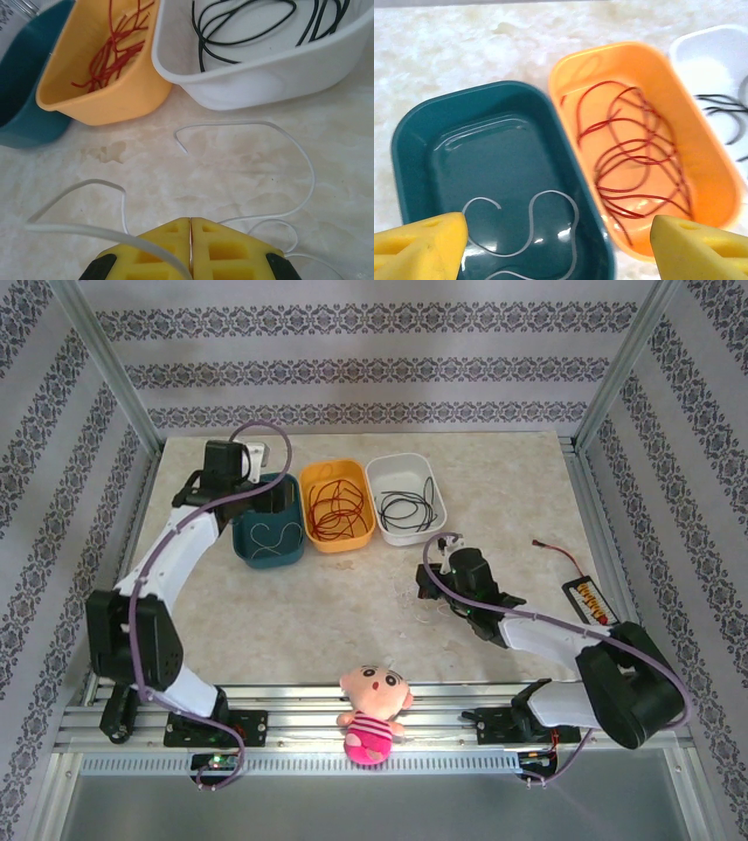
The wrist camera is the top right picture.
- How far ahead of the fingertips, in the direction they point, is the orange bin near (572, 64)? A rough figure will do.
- Still 9 in.
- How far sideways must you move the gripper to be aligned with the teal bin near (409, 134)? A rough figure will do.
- For the teal bin near (409, 134): 6 in to the left.
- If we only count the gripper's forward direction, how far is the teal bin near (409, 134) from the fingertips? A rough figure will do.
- The teal bin near (409, 134) is 5 in ahead.
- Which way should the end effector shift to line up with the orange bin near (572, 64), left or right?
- Confirmed: right.
